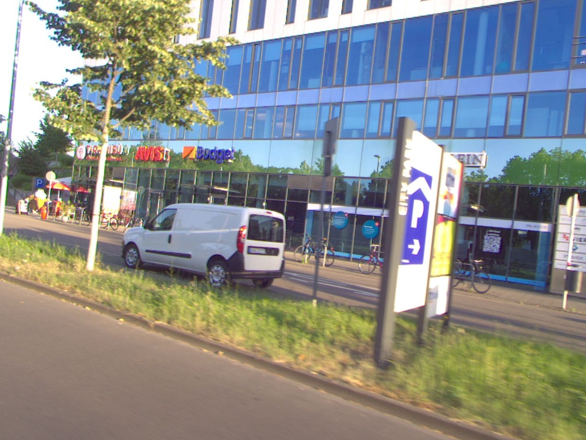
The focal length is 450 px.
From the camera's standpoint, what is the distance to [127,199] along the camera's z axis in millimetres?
31027

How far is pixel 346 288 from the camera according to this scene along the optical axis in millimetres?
12857

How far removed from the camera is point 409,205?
18.4 ft

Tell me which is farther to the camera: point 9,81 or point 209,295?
point 9,81

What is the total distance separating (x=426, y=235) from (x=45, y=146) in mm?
61771

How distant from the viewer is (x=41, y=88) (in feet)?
34.9

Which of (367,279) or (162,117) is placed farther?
(367,279)

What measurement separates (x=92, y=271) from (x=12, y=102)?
687 cm

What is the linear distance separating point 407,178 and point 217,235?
5828 millimetres

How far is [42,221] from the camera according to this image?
28.5m

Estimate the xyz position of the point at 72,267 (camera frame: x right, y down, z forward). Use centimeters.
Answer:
(-488, 102, 1020)

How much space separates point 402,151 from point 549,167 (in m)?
13.8

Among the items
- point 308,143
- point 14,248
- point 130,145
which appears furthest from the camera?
point 130,145

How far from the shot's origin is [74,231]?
24106 millimetres

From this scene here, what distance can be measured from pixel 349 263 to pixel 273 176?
6.44 metres

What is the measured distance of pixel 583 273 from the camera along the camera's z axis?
14778mm

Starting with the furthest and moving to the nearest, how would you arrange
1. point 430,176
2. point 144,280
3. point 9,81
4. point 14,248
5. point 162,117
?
point 9,81, point 14,248, point 162,117, point 144,280, point 430,176

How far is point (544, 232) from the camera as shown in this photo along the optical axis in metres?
16.1

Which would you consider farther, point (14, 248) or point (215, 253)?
point (14, 248)

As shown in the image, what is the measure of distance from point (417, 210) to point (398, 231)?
79 cm

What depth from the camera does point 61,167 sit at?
53.2 m

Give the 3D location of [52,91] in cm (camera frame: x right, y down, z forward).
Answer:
(-548, -283, 1066)

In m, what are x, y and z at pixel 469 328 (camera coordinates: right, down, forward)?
(3.26, 1.92, 8.07)
